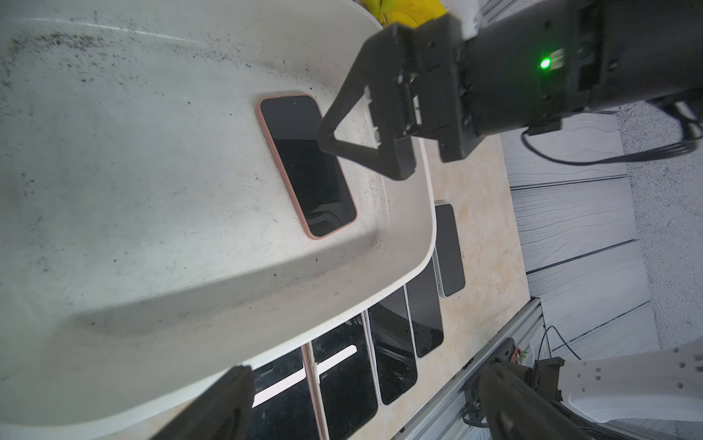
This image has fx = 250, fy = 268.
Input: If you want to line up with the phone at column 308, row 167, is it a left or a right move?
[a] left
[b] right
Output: a
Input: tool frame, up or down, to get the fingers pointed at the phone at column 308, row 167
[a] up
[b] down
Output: a
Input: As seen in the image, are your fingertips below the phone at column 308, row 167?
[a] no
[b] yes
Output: b
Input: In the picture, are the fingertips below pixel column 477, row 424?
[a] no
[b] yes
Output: a
